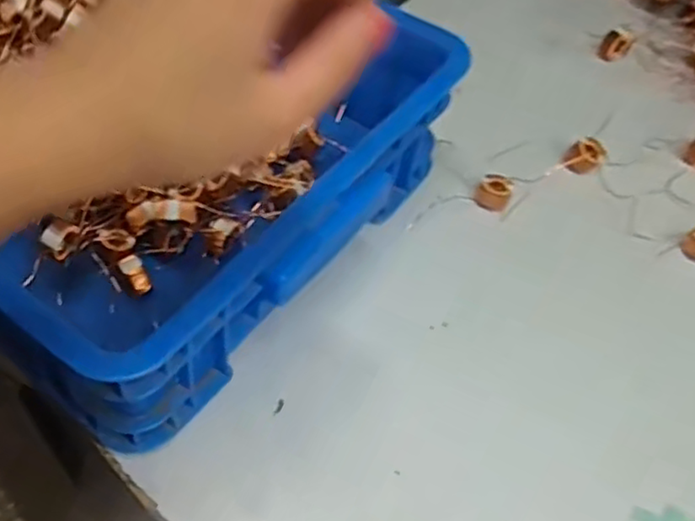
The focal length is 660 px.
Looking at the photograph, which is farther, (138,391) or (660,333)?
(660,333)

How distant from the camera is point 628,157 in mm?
557

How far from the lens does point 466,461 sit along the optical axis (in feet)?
1.256

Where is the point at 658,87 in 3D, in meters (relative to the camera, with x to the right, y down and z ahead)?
(0.244, -0.134, 0.620)

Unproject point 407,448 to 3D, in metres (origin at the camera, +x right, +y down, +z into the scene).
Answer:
(0.033, 0.111, 0.384)

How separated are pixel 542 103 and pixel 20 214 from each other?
0.480 metres

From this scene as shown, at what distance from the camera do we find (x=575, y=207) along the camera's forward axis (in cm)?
50.9

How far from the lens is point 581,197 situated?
0.514 metres

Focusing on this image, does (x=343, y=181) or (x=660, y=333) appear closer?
(x=343, y=181)

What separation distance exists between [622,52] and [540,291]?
266 millimetres

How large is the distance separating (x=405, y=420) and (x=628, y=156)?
0.951 ft

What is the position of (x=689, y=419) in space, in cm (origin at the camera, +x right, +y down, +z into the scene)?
(19.8, 9.9, 42.7)

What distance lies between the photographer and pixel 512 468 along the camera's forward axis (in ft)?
1.263

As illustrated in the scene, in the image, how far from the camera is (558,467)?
0.391 meters

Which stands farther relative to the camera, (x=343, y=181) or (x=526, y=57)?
(x=526, y=57)

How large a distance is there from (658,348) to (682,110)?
231 millimetres

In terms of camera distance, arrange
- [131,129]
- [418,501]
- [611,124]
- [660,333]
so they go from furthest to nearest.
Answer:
[611,124], [660,333], [418,501], [131,129]

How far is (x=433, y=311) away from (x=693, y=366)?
0.161 meters

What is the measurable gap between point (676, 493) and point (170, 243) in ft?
1.079

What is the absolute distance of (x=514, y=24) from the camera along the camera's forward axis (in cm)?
64.2

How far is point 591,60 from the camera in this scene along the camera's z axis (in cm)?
63.3

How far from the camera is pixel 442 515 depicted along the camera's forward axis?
35.9cm

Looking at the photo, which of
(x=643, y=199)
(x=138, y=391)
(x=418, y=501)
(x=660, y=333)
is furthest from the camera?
(x=643, y=199)
